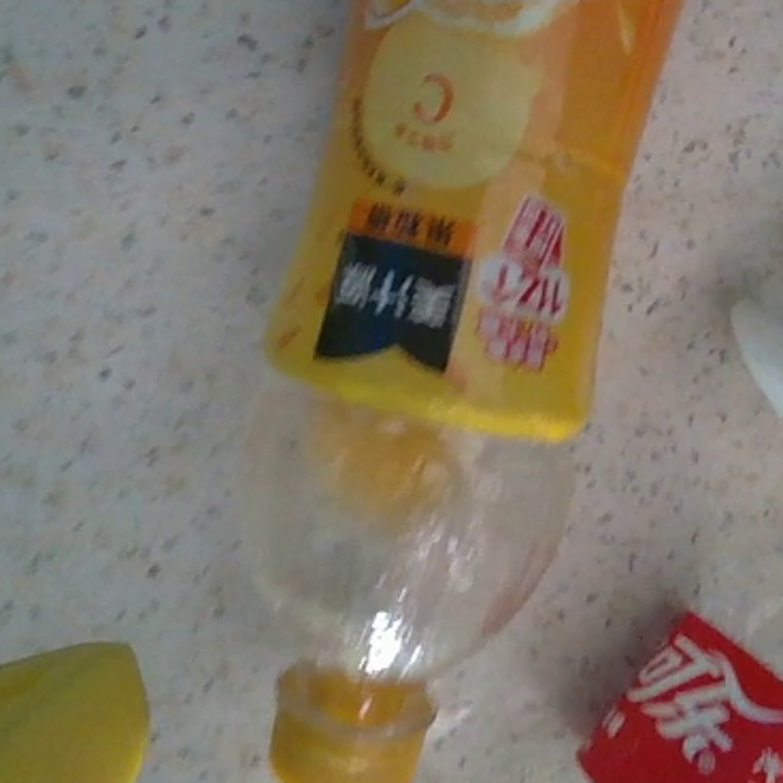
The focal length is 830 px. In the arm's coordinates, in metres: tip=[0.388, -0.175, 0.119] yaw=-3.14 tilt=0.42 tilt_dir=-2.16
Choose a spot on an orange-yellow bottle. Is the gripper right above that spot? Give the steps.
Orange-yellow bottle: at (518, 1)
Spot straight below the gripper: (423, 550)
Offset right in the picture ≈ 0.013 m
Offset up in the picture ≈ 0.088 m
Picture right, in the arm's axes = (cos(yaw), sin(yaw)) = (cos(-3.14), sin(-3.14)) = (-1.000, -0.002)
Picture up, in the arm's axes = (-sin(yaw), cos(yaw)) = (0.002, -1.000)
Move = offset right × picture right + offset up × picture up = 0.013 × (-1.000, -0.002) + 0.088 × (0.002, -1.000) = (-0.013, -0.088) m
Goal = tip + move = (0.388, -0.175) + (-0.013, -0.088) = (0.375, -0.263) m
Length of the move = √((-0.013)² + (-0.088)²) = 0.089 m
Lined up (within 0.02 m)? 0.089 ≥ 0.02, so no
